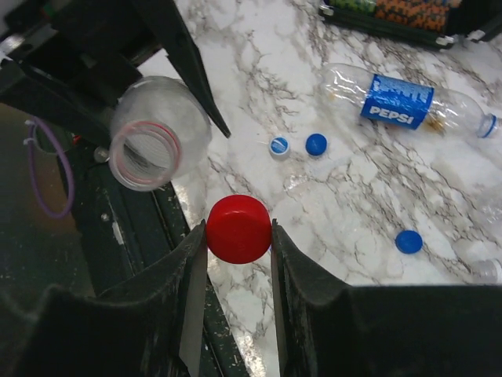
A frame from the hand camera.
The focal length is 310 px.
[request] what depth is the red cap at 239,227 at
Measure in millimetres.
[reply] 136
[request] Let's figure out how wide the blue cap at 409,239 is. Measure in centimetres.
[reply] 3.0
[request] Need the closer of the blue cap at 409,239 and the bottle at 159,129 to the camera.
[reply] bottle
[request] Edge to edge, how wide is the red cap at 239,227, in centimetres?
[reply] 2.9
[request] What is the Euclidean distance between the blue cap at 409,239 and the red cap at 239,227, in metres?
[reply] 0.326
